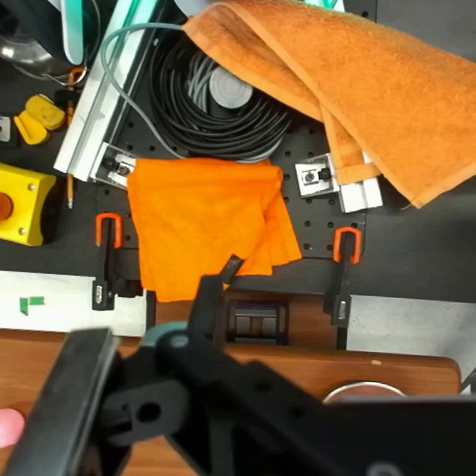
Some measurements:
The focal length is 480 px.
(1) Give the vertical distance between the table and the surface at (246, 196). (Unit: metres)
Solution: 0.050
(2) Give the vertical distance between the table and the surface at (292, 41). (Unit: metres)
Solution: 0.110
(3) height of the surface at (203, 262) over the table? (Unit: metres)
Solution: 0.031
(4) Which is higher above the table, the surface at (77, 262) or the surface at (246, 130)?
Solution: surface at (246, 130)
